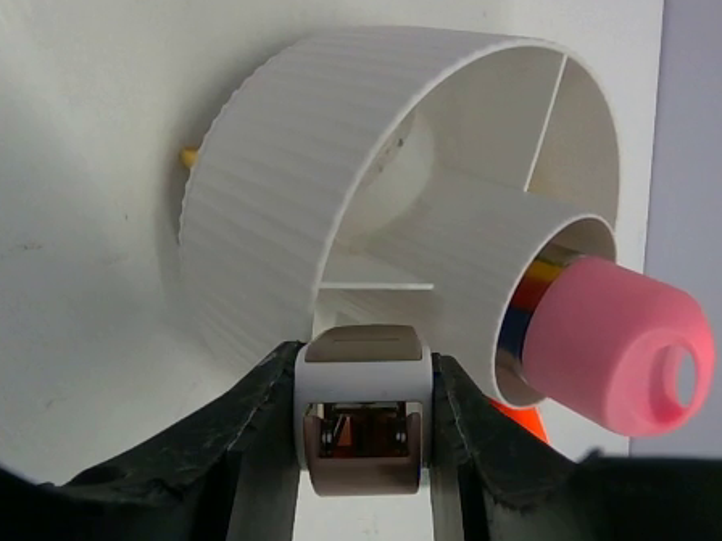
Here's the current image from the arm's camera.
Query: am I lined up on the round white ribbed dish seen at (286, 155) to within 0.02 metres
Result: No.
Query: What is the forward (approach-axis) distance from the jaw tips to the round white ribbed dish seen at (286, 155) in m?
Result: In the gripper's forward direction, the gap from the tips to the round white ribbed dish seen at (286, 155) measures 0.051 metres.
